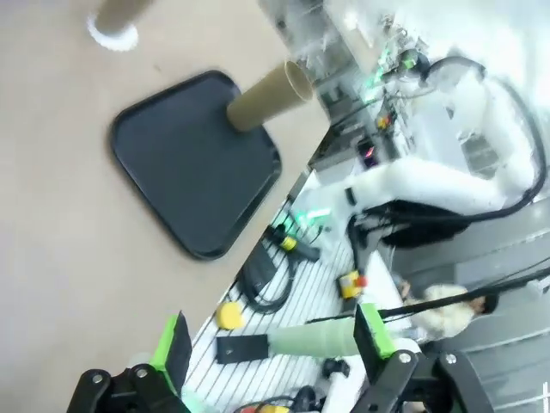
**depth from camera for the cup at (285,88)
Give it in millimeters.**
Roughly 495 millimeters.

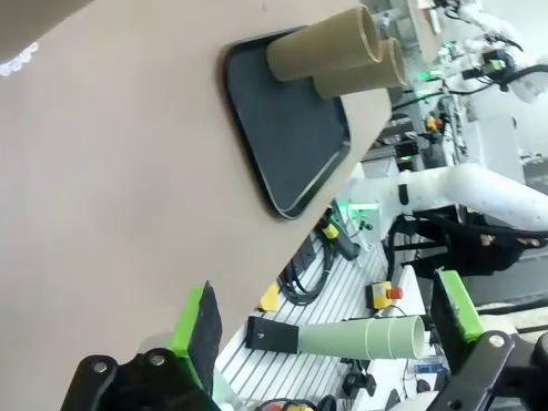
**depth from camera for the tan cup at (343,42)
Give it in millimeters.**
Roughly 531 millimeters.

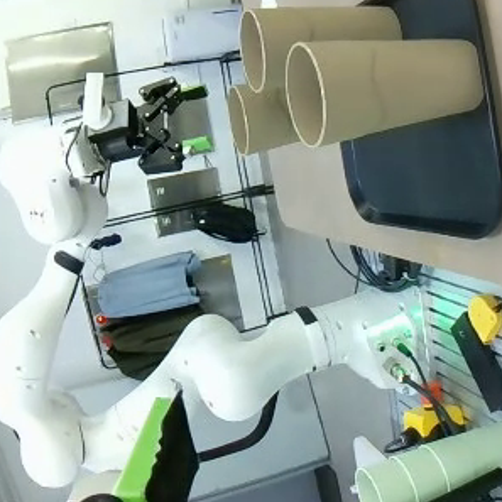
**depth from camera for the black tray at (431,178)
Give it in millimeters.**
Roughly 645 millimeters.

